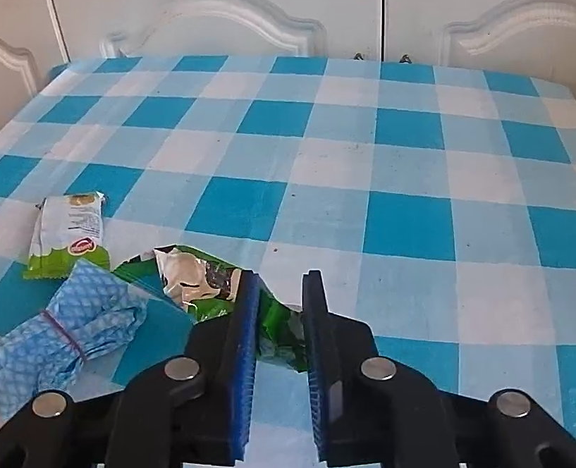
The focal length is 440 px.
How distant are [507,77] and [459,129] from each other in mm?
136

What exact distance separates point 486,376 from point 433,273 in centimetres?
7.0

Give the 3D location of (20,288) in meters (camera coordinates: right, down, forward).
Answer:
(-0.174, 0.041, 0.244)

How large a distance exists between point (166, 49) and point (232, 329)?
471mm

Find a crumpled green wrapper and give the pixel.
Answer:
(207, 280)

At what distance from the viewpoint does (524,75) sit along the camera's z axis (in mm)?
423

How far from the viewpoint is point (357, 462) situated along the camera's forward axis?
0.231 ft

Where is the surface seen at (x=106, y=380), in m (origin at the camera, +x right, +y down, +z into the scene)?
(-0.093, 0.079, 0.203)

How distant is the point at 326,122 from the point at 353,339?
28.5cm

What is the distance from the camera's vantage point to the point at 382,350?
0.211 m

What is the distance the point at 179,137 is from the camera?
1.148 ft

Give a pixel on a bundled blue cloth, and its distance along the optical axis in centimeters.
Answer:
[66,344], 18.5 centimeters

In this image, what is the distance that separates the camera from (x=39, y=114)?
40.3 centimetres

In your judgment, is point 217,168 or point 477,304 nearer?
point 477,304

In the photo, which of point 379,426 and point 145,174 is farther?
point 145,174

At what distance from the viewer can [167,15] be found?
443 millimetres

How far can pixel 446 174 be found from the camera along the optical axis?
30.0 cm

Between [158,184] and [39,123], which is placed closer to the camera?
[158,184]

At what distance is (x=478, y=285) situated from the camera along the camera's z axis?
232 mm
